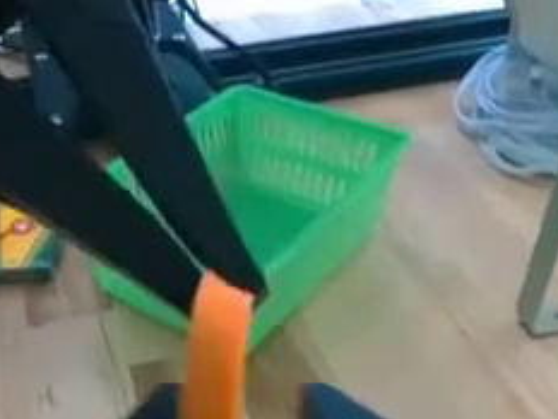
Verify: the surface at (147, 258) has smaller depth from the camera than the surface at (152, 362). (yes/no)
yes
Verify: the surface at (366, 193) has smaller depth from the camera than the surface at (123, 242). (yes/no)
no
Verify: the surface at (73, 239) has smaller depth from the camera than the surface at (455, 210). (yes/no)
yes
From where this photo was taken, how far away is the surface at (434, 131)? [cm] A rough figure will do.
Around 54 cm.
